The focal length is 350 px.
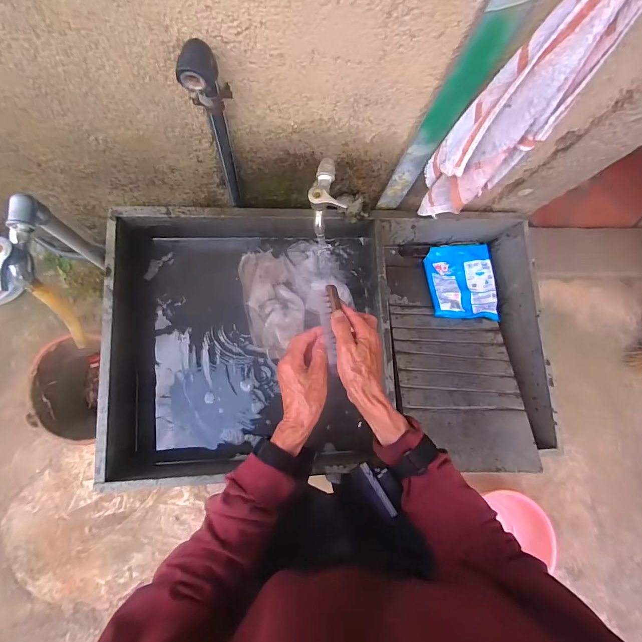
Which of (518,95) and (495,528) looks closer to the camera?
(495,528)

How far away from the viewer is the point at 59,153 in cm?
59.5

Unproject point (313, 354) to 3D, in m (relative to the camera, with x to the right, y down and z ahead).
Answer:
(-0.010, 0.045, 0.476)

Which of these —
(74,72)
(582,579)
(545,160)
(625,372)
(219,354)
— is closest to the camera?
(74,72)

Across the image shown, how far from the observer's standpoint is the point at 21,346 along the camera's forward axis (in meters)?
1.26

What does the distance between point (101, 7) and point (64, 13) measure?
0.141 feet

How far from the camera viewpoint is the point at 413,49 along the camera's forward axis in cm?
42.3

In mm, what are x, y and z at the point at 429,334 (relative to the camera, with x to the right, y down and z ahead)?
(258, 31, 836)

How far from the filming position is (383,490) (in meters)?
0.41

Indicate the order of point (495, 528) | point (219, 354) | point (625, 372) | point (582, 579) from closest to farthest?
point (495, 528)
point (219, 354)
point (582, 579)
point (625, 372)

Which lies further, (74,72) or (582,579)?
(582,579)

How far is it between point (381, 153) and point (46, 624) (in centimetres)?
179.6

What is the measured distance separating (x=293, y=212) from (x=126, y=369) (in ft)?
1.63

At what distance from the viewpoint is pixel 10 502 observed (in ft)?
4.01

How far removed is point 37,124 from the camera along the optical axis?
1.721 ft

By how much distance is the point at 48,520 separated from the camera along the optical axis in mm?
1213

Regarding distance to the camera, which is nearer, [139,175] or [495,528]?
[495,528]

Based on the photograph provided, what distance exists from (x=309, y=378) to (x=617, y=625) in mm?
1987

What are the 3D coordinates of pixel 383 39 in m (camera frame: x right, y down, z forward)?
(0.072, -0.324, 0.407)

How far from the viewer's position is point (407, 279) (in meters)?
0.91

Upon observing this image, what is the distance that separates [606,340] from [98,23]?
2.12 meters

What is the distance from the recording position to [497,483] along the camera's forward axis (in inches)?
62.04

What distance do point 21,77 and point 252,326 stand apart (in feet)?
1.81
